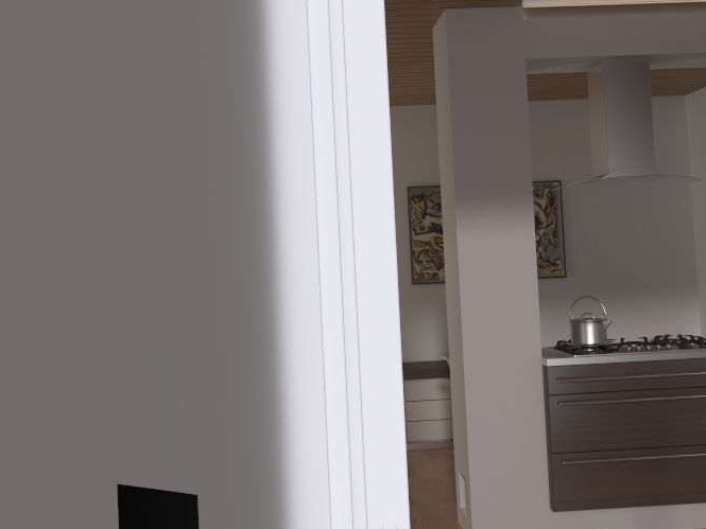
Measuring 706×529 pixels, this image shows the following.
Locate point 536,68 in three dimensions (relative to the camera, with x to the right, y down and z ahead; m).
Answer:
(0.99, -1.06, 5.07)

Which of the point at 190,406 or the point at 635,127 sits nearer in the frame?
the point at 190,406

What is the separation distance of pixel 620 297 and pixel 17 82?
23.4 feet

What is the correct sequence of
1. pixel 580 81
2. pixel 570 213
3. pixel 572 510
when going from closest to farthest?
1. pixel 572 510
2. pixel 580 81
3. pixel 570 213

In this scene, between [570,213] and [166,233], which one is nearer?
[166,233]

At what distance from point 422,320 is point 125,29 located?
658 cm

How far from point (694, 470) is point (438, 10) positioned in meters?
2.65

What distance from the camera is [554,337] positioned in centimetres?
780

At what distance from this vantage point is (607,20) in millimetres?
4835

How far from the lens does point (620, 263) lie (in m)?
7.85

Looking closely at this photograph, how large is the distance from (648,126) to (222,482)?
4176 mm

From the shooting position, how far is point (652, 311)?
7870mm

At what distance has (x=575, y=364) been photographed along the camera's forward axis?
473 centimetres

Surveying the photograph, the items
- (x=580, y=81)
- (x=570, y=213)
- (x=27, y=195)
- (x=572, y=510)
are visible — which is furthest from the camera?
(x=570, y=213)

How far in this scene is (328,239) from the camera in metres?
1.27

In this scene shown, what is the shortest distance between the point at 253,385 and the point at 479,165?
144 inches

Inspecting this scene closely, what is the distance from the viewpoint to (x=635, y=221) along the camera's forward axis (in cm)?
786

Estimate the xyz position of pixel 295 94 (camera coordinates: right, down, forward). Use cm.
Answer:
(-8, -23, 126)

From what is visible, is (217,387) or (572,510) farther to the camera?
(572,510)

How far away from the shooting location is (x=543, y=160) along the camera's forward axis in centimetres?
781

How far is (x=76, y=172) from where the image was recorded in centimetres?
124

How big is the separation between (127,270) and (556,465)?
12.6 ft

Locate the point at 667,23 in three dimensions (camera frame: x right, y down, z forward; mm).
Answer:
(1620, -1244, 4858)
